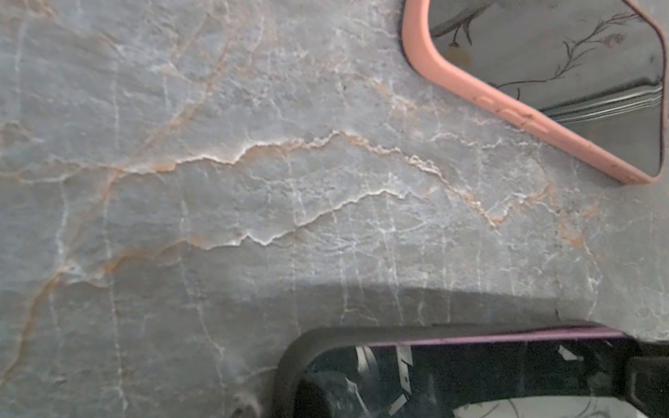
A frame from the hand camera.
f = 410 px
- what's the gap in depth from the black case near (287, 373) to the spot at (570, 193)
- 0.081 meters
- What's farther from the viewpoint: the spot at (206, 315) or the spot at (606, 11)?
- The spot at (606, 11)
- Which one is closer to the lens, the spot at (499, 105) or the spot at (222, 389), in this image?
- The spot at (222, 389)
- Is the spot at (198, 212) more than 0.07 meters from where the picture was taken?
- Yes
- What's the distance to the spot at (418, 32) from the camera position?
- 0.128 meters
